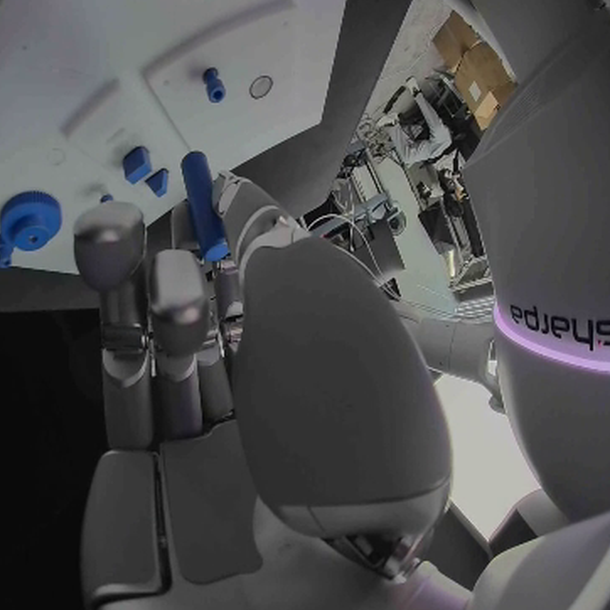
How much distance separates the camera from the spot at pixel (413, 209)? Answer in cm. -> 316.0 cm
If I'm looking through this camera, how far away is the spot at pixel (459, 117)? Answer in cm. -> 185.8 cm
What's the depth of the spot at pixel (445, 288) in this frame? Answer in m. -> 3.479 m
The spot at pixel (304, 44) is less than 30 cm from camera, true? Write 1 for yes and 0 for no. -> 1
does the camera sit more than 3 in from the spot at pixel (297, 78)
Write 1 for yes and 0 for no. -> 1
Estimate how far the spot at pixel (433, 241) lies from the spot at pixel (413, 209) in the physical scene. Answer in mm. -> 493 mm
